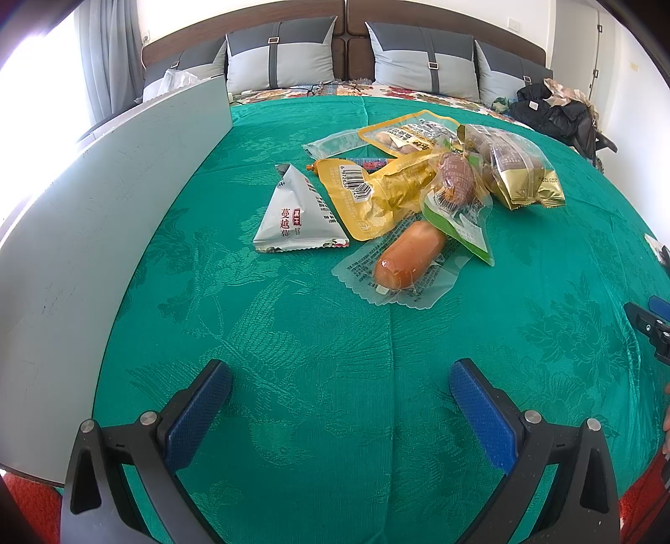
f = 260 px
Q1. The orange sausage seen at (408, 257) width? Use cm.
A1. 2.3 cm

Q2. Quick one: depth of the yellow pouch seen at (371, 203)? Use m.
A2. 0.167 m

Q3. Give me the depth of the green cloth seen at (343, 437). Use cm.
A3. 9.4 cm

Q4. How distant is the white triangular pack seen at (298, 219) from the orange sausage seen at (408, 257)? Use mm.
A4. 65 mm

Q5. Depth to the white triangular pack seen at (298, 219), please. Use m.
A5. 0.144 m

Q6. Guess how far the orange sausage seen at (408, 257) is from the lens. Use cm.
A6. 13.3 cm

